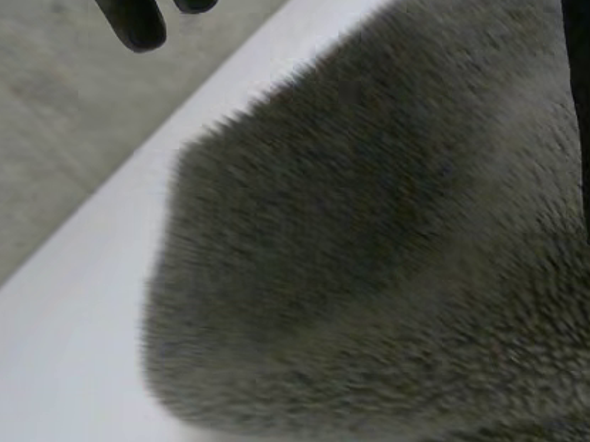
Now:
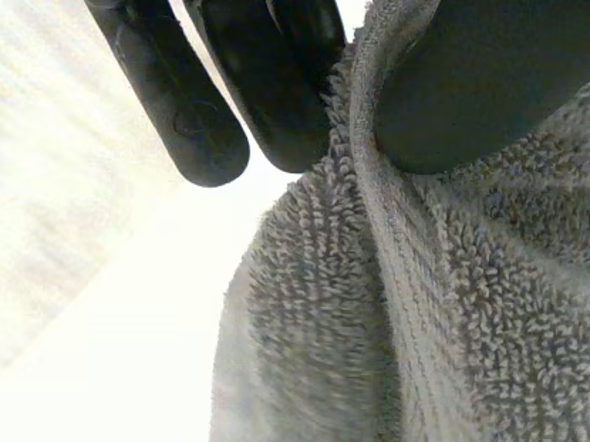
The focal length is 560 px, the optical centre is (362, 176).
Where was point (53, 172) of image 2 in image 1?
out of view
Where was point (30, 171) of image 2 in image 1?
out of view
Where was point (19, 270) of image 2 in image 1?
out of view
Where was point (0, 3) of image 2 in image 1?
out of view
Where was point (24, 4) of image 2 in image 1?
out of view
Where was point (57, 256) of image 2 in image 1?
out of view
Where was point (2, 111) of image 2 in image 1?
out of view
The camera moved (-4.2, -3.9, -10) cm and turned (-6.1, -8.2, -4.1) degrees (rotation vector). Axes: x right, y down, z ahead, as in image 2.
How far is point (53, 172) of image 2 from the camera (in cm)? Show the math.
Same point in image 1: out of view, so can't triangulate
Depth by eye ≈ 56.8 cm
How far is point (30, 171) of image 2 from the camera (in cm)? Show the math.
Same point in image 1: out of view, so can't triangulate
Depth by eye ≈ 55.5 cm
